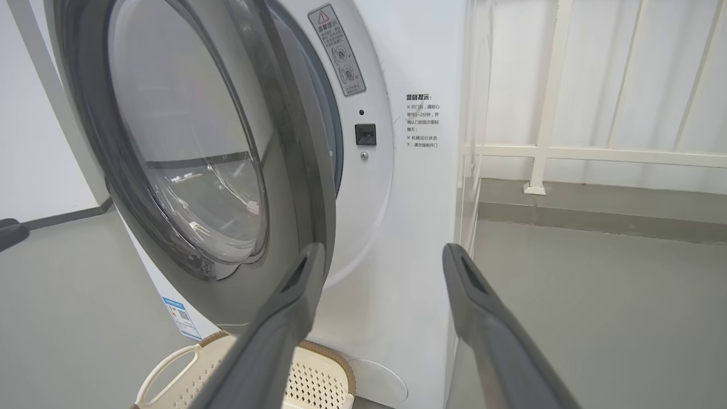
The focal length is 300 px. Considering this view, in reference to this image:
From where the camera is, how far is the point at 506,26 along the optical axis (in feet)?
3.628

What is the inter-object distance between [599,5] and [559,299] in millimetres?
982

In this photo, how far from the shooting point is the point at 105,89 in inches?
16.06

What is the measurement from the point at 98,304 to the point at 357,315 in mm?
896

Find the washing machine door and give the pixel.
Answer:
(190, 148)

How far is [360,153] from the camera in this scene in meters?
0.336

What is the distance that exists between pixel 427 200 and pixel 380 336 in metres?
0.228

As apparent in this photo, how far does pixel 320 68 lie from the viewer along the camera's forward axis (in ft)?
1.040

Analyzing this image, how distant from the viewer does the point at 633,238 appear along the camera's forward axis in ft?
3.062

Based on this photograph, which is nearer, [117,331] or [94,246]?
[117,331]

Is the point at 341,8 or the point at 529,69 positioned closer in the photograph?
the point at 341,8

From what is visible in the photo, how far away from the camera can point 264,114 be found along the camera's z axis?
0.181 metres

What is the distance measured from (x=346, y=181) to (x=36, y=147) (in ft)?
6.107

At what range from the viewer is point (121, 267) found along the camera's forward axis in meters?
1.045

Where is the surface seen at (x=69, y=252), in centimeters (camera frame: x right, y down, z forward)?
(-118.5, 19.3, 118.6)

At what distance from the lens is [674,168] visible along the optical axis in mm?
1057

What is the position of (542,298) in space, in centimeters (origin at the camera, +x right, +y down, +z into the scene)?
(45.7, 24.0, 73.2)

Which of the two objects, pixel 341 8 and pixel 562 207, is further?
pixel 562 207
